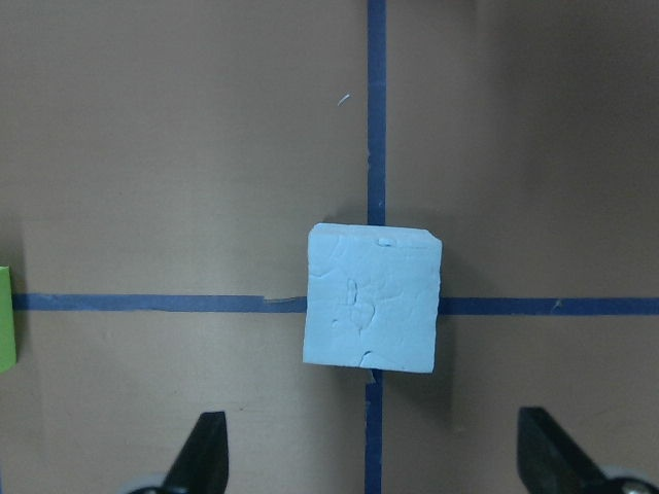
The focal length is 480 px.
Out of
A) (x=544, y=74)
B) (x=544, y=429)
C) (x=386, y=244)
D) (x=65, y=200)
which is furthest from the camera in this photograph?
(x=65, y=200)

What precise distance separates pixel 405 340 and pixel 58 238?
0.21 m

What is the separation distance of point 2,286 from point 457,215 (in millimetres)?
261

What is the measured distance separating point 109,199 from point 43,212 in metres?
0.04

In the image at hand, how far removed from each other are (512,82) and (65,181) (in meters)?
0.25

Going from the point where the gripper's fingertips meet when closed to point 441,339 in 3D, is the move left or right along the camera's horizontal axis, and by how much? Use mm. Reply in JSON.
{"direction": "right", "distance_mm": 49}

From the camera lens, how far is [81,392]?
28.7 cm

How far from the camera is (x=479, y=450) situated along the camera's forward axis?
0.28m

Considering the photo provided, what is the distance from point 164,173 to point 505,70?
0.631 feet

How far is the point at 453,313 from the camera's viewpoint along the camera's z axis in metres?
0.27

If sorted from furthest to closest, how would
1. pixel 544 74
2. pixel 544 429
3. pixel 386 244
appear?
pixel 544 74
pixel 386 244
pixel 544 429

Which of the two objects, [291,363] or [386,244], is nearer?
[386,244]

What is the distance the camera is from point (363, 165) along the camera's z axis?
260 mm

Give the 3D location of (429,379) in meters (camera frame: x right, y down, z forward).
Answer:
(0.056, 0.075, 0.274)

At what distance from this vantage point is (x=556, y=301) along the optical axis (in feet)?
0.86

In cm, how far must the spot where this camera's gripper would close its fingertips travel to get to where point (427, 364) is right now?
5.8

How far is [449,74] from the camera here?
0.826 ft

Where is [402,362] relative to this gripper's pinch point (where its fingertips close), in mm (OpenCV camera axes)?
(18, -7, 51)

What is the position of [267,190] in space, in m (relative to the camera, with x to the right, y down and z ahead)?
(-0.036, -0.032, 0.266)

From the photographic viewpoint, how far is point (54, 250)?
0.909 feet

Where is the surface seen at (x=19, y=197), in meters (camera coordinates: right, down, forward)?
(-0.180, -0.030, 0.274)

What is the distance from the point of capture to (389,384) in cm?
27.6

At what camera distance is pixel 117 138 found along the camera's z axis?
0.27m

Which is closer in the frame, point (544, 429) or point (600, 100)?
point (544, 429)

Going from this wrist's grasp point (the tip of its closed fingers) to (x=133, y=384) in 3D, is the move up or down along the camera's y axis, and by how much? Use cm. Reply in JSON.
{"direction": "down", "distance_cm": 2.3}

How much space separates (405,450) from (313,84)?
0.703ft

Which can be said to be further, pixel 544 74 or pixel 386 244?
pixel 544 74
